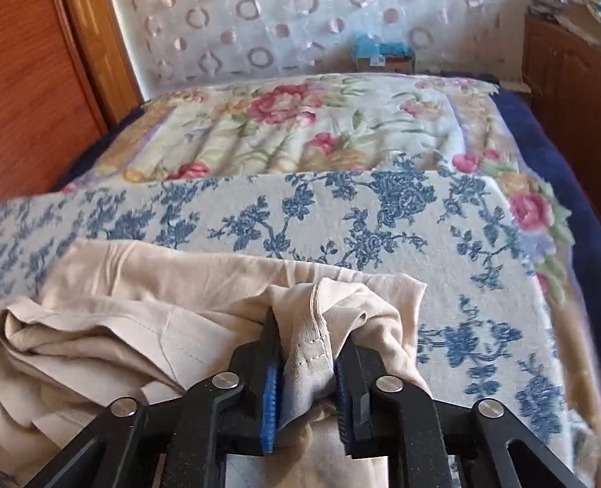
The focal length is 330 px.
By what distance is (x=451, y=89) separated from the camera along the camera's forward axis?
100.2 centimetres

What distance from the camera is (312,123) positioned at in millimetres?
903

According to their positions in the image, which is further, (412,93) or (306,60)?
(306,60)

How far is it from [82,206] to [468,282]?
0.366m

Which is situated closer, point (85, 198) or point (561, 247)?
point (85, 198)

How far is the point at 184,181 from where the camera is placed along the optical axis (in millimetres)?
298

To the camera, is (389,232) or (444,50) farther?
(444,50)

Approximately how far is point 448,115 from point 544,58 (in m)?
1.056

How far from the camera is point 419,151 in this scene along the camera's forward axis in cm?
74.9

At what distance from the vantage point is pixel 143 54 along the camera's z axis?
5.884 feet

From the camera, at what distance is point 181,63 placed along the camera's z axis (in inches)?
72.05

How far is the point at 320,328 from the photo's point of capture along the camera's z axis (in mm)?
98

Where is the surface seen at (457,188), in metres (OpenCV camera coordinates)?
(0.119, -0.042, 0.232)

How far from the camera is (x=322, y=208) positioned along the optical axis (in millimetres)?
240

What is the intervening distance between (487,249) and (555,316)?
36.7cm

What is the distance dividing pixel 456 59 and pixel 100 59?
83.50 inches

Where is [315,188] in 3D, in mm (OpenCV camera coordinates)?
(11, -43, 257)

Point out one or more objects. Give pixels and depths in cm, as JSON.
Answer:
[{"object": "blue box", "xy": [382, 55], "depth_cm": 148.5}, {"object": "floral quilt", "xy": [303, 128], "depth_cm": 88.8}, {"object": "garment", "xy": [152, 318], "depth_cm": 13.8}]
